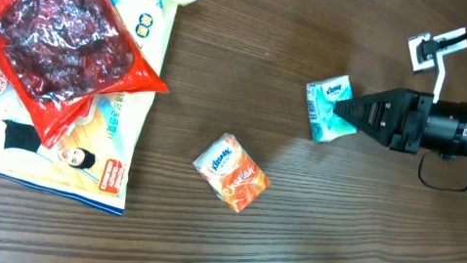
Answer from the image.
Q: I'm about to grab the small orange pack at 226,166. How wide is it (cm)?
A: 5.1
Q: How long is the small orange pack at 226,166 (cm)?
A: 7.4
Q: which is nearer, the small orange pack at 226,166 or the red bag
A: red bag
